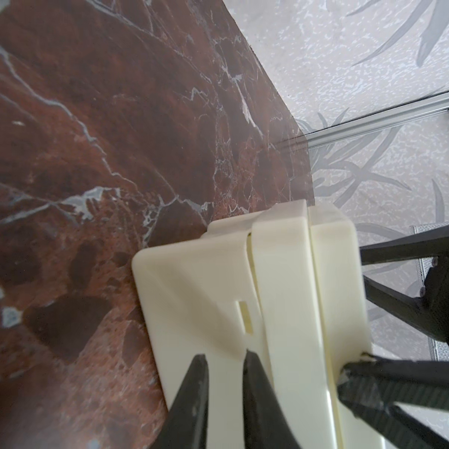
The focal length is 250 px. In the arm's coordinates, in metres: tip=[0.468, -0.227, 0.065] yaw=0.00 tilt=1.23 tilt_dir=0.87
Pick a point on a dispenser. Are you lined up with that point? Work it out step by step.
Dispenser: pixel (210, 303)
Spot straight below the gripper: (130, 356)
Error right in the picture ≈ 0.001 m
Error up in the picture ≈ 0.021 m
Picture right, in the arm's axes = (cos(yaw), sin(yaw)) = (cos(0.00), sin(0.00)) = (1.000, 0.000)
Picture up, in the arm's axes = (-sin(yaw), cos(yaw)) = (0.000, 1.000)
Move = error right × picture right + error up × picture up = 0.001 × (1.000, 0.000) + 0.021 × (0.000, 1.000) = (0.001, 0.021) m
Target = tip + move = (0.468, -0.227) + (0.001, 0.021) = (0.469, -0.206) m
Distance to move = √(0.001² + 0.021²) = 0.021 m
Lined up (within 0.02 m)? 0.021 ≥ 0.02, so no
